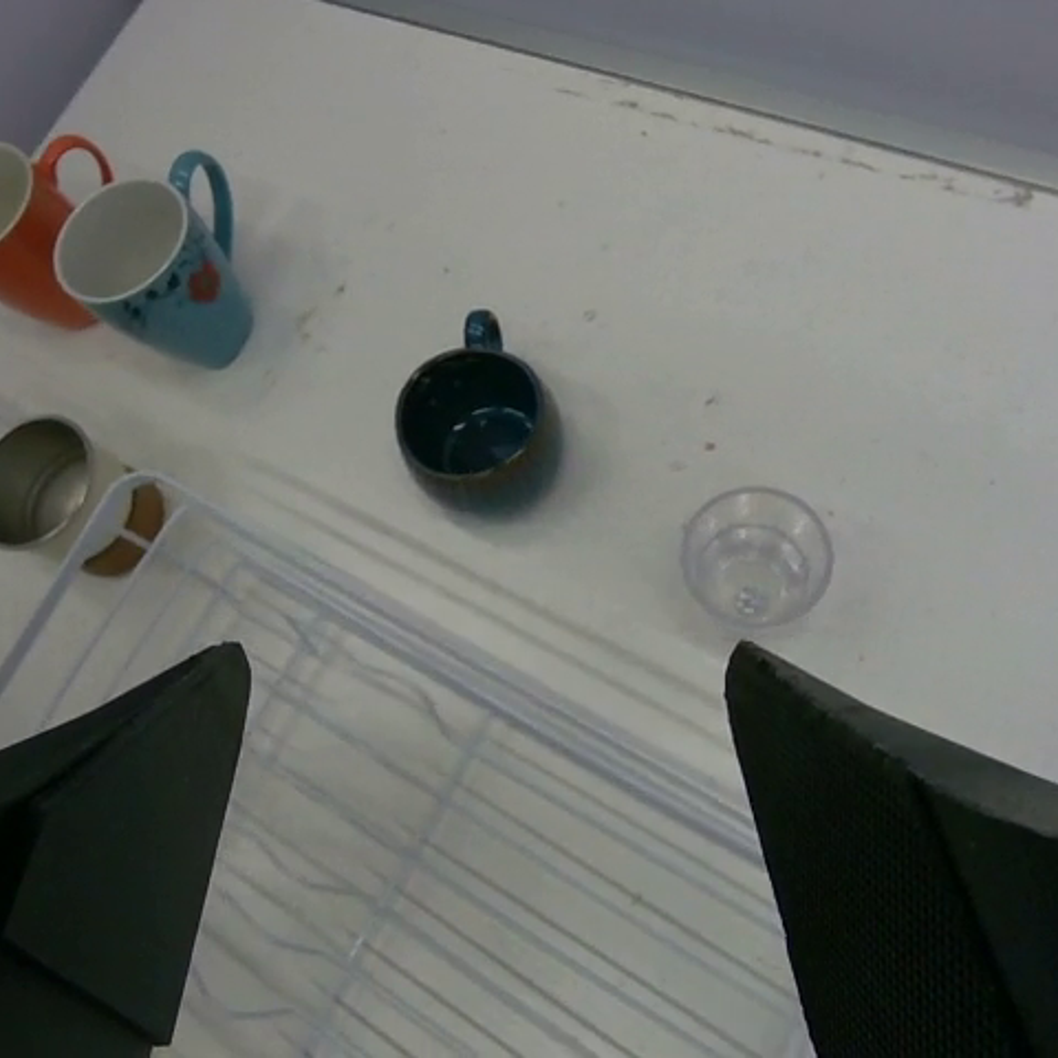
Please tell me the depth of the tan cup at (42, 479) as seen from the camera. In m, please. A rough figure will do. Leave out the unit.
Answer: 0.51
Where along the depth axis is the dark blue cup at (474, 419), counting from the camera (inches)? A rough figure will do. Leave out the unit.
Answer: 19
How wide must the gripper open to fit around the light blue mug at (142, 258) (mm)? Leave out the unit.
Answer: 92
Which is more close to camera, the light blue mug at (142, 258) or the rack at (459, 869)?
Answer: rack
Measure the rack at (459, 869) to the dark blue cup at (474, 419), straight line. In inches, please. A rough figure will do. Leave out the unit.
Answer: 9
